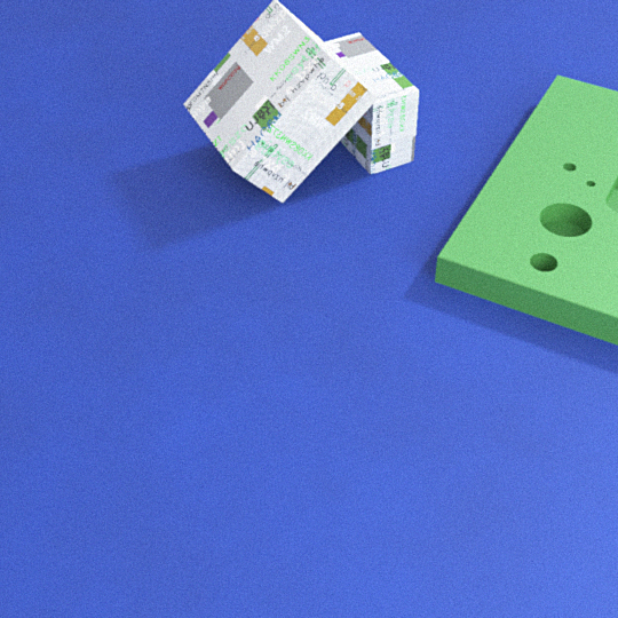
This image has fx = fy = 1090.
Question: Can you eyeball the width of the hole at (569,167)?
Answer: around 8 millimeters

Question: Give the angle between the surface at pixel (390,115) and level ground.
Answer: around 90°

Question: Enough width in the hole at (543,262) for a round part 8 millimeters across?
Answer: yep

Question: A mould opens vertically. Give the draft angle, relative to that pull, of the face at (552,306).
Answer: around 0°

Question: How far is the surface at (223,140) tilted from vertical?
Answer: around 49°

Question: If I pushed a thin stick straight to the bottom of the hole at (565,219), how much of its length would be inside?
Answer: around 13 millimeters

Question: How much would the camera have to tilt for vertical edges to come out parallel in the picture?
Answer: around 45°

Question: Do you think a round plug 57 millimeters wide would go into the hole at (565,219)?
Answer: nope

